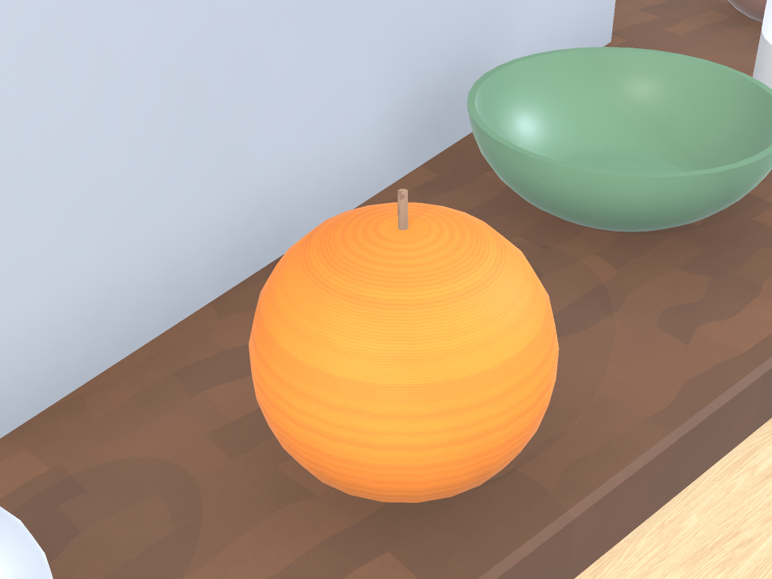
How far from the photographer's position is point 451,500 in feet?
0.940

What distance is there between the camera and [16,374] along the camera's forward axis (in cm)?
30.7

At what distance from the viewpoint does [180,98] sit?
0.325 meters

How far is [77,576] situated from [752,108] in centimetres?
31.1

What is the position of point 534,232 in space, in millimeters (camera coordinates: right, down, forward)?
(57, -22, 406)

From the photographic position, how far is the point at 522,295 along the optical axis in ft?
0.844

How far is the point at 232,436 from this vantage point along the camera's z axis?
310 millimetres

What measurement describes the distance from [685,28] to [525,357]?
401 mm

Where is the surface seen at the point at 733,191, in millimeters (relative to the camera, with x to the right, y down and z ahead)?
(122, -34, 371)

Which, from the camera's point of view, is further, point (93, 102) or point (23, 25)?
point (93, 102)

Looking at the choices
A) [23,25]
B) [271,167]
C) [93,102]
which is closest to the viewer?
[23,25]

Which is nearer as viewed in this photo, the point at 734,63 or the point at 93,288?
the point at 93,288

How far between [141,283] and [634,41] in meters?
0.348

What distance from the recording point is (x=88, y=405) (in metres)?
0.322

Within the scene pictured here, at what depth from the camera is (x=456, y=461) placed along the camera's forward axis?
252mm

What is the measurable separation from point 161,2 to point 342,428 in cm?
14.1

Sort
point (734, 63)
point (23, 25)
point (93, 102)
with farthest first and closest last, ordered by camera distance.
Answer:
point (734, 63) > point (93, 102) > point (23, 25)

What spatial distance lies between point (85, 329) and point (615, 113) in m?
0.251

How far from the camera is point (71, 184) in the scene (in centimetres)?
30.1

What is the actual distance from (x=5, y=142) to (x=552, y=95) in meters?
0.252

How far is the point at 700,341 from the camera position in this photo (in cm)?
34.6

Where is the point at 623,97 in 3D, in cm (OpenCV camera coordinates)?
(10.4, -8.3, 46.0)
